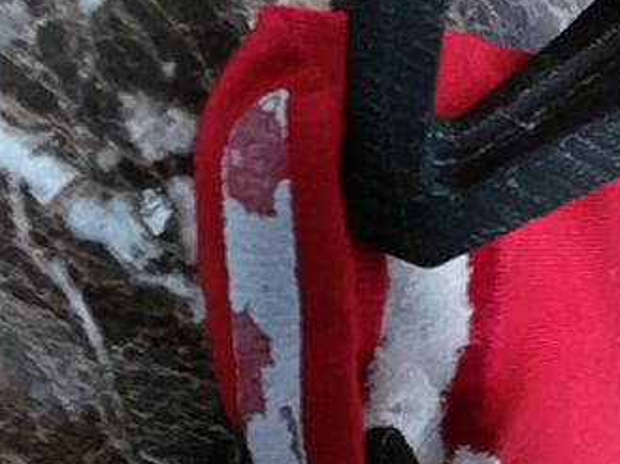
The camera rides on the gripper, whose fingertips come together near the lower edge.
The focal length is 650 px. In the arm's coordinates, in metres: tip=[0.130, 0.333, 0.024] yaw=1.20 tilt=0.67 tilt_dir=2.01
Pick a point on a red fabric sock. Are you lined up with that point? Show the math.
Red fabric sock: pixel (528, 361)
Where the gripper would land if it went straight down: (306, 461)
Offset right in the picture ≈ 0.044 m
Offset up in the picture ≈ 0.005 m
Picture right, in the arm's axes = (cos(yaw), sin(yaw)) = (cos(1.20), sin(1.20)) = (0.362, 0.932)
Picture up, in the arm's axes = (-sin(yaw), cos(yaw)) = (-0.932, 0.362)
Move = offset right × picture right + offset up × picture up = 0.044 × (0.362, 0.932) + 0.005 × (-0.932, 0.362) = (0.011, 0.043) m
Target = tip + move = (0.130, 0.333) + (0.011, 0.043) = (0.141, 0.376) m
Distance to move = √(0.011² + 0.043²) = 0.044 m
Lined up (within 0.02 m)? 0.044 ≥ 0.02, so no
